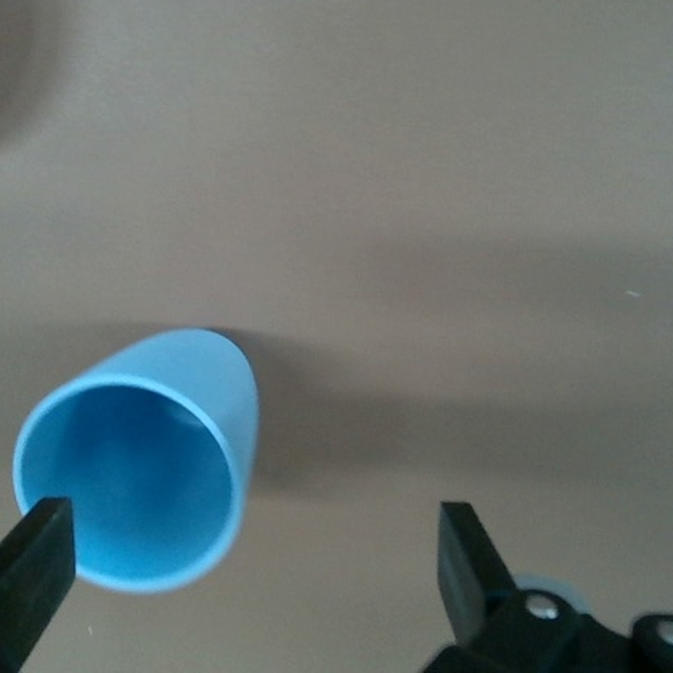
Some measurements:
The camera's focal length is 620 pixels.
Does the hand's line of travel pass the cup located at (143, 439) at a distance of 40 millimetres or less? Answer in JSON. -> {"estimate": false}
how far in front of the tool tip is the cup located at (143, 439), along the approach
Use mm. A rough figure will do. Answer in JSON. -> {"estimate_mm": 122}
